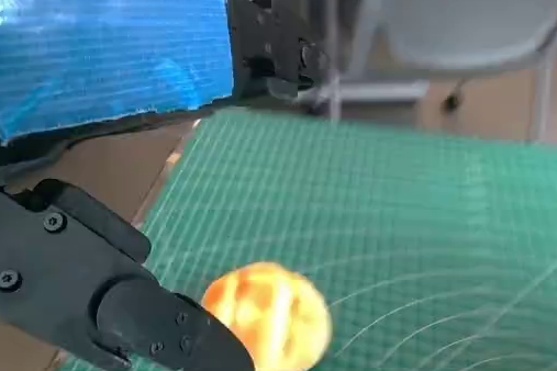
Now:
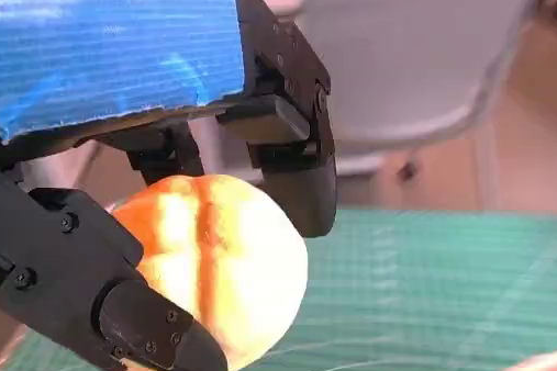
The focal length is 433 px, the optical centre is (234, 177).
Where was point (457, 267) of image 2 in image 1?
[543, 196]
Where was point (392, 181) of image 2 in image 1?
[436, 111]
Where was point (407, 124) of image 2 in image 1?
[470, 52]
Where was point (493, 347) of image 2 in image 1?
out of view
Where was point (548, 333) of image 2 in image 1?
out of view
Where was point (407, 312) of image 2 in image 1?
[494, 233]
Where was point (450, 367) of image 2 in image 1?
[535, 283]
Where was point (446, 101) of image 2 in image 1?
[518, 30]
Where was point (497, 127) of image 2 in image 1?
[553, 61]
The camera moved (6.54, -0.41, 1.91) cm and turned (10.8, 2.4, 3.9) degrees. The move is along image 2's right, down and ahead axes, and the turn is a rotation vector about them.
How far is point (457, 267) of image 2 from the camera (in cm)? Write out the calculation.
Same point in image 1: (543, 196)
Lens distortion: small
Without the rotation = (543, 196) rotated by (-10.8, -2.4, -3.9) degrees = (526, 257)
Shift in x = 526 - 457 = 69 px
Pixels from centre = 526 - 234 = 292 px
Depth = (focal length × move right - pixels from centre × move ahead) / shift = (433 × 6.54 - 292 × 1.91) / 69 = (2831.82 - 557.72) / 69 = 2274.1 / 69 = 33.0 cm
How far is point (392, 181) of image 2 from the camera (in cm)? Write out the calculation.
Same point in image 1: (436, 111)
Lens distortion: small
Without the rotation = (436, 111) rotated by (-10.8, -2.4, -3.9) degrees = (410, 181)
Shift in x = 410 - 392 = 18 px
Pixels from centre = 410 - 234 = 176 px
Depth = (focal length × move right - pixels from centre × move ahead) / shift = (433 × 6.54 - 176 × 1.91) / 18 = (2831.82 - 336.16) / 18 = 2495.66 / 18 = 138.6 cm
